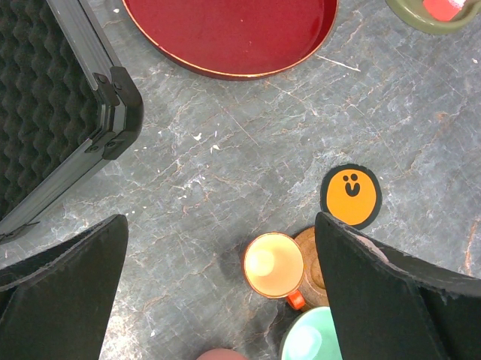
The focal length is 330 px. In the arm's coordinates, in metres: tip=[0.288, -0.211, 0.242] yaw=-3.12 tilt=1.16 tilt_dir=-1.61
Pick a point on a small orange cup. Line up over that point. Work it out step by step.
Small orange cup: pixel (273, 258)
Spot straight below the gripper: (191, 252)
Error right in the image ≈ 0.079 m
Error up in the image ≈ -0.009 m
Image right, in the arm's axes = (cos(yaw), sin(yaw)) = (cos(-3.12), sin(-3.12)) = (-1.000, -0.022)
Image up, in the arm's axes = (-sin(yaw), cos(yaw)) = (0.022, -1.000)
Move = error right × image right + error up × image up = 0.079 × (-1.000, -0.022) + (-0.009) × (0.022, -1.000) = (-0.079, 0.007) m
Target = tip + move = (0.288, -0.211) + (-0.079, 0.007) = (0.209, -0.204) m
Distance to move = √((-0.079)² + 0.007²) = 0.079 m
Lined up before moving (within 0.02 m)? 0.079 ≥ 0.02, so no
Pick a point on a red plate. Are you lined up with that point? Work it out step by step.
Red plate: pixel (233, 39)
Spot straight below the gripper: (191, 252)
Error right in the image ≈ 0.049 m
Error up in the image ≈ 0.279 m
Image right, in the arm's axes = (cos(yaw), sin(yaw)) = (cos(-3.12), sin(-3.12)) = (-1.000, -0.022)
Image up, in the arm's axes = (-sin(yaw), cos(yaw)) = (0.022, -1.000)
Move = error right × image right + error up × image up = 0.049 × (-1.000, -0.022) + 0.279 × (0.022, -1.000) = (-0.043, -0.280) m
Target = tip + move = (0.288, -0.211) + (-0.043, -0.280) = (0.245, -0.491) m
Distance to move = √((-0.043)² + (-0.280)²) = 0.283 m
Lined up (within 0.02 m)? 0.283 ≥ 0.02, so no
